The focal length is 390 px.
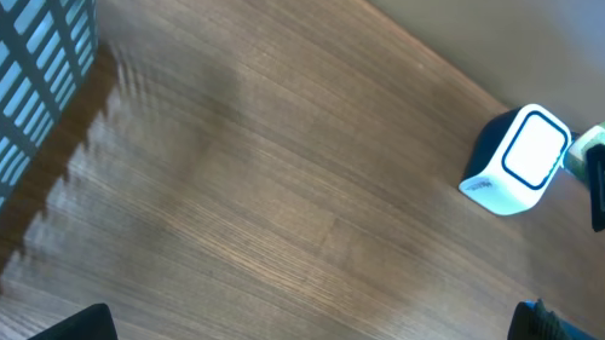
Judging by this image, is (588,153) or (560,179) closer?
(588,153)

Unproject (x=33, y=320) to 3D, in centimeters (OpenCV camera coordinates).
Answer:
(-23.7, 13.2, 34.4)

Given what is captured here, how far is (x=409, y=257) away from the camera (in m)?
0.475

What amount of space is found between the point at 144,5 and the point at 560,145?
51.8 centimetres

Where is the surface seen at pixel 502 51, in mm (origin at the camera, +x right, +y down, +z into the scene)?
(263, -156, 512)

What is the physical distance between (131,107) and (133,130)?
2.5cm

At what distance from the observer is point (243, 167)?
1.422 feet

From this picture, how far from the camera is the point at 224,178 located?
1.391ft

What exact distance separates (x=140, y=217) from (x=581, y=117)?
58.6 centimetres

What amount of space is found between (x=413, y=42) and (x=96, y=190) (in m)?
0.436

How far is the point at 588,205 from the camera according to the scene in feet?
1.950

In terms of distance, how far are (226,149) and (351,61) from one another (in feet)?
0.660

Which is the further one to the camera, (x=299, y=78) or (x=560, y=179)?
(x=560, y=179)

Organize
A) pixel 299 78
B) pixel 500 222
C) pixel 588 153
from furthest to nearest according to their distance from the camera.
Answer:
pixel 500 222
pixel 299 78
pixel 588 153

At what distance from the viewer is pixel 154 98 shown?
0.419 meters

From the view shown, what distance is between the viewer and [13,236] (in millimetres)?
353

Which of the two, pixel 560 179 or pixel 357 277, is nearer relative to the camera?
pixel 357 277

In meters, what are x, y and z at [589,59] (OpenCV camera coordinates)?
(0.345, -0.132, 0.462)

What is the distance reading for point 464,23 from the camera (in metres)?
0.504

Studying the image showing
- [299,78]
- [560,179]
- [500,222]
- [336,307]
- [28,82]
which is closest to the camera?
[28,82]

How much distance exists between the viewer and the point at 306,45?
49.1cm

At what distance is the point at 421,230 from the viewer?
0.488 m

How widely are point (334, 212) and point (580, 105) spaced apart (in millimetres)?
377
